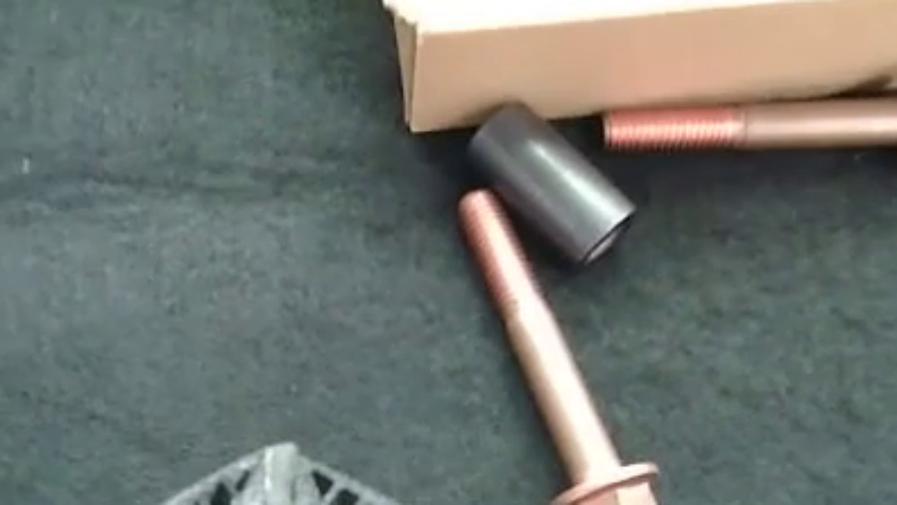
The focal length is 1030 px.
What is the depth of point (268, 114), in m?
0.249
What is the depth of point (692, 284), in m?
0.216
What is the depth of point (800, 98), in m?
0.234
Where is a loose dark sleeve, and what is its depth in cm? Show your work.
Position in the image: (556, 184)
Edges: (484, 120), (611, 246)
Span in pixels = √((611 - 484)² + (246 - 120)²) = 179 px
Real span ≈ 3.9 cm
Depth = focal length · real span / span in pixels = 1030 · 3.9 / 179 = 22.4 cm
